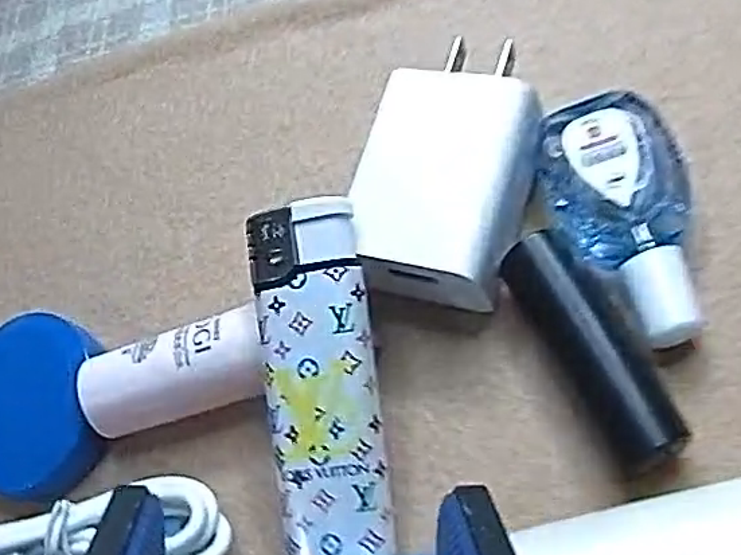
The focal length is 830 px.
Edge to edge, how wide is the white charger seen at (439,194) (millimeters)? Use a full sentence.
The white charger seen at (439,194) is roughly 37 millimeters across.
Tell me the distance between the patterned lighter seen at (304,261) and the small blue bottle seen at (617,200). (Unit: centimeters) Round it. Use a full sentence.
The estimated distance from the small blue bottle seen at (617,200) to the patterned lighter seen at (304,261) is 7 centimeters.
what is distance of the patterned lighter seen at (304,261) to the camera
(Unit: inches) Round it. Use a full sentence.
Along the camera's viewing axis, the patterned lighter seen at (304,261) is 7 inches out.
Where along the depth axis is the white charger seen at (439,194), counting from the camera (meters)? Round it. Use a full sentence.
The white charger seen at (439,194) appears at a camera distance of 0.17 meters.
